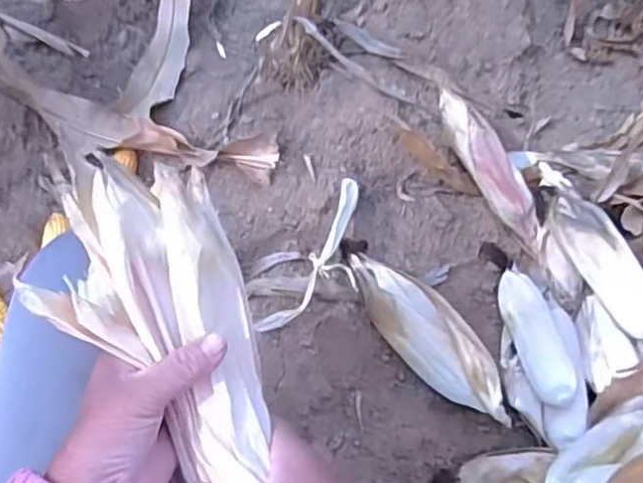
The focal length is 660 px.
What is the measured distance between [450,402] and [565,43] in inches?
34.65

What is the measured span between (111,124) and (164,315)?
87.0 cm

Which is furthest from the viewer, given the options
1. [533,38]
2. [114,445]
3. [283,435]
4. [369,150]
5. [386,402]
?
[533,38]

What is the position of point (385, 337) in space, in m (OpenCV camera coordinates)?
(0.091, 0.137, 0.955)

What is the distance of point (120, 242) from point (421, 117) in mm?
875

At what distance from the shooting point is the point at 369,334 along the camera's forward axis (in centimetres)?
96.2

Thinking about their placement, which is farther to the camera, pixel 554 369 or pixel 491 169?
pixel 491 169

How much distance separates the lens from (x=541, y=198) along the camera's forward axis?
43.81 inches

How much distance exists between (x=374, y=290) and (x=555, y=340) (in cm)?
26.1

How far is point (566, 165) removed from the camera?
1247mm

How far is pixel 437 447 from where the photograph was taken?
2.961ft

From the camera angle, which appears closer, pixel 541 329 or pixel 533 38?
pixel 541 329

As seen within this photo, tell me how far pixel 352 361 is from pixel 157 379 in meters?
0.586

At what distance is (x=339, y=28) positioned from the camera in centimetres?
124.6

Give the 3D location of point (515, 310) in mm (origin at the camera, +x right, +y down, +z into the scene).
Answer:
(285, 102, 995)

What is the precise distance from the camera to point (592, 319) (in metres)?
1.021

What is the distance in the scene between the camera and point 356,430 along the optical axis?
34.39 inches

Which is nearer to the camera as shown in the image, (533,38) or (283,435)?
(283,435)

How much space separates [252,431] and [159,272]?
113 millimetres

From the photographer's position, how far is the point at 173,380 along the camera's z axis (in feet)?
1.207

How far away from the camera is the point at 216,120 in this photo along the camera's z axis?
3.880 feet

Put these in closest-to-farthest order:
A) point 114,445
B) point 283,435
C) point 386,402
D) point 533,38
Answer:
point 114,445 → point 283,435 → point 386,402 → point 533,38

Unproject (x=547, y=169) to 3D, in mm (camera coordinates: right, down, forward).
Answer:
(388, -124, 1167)
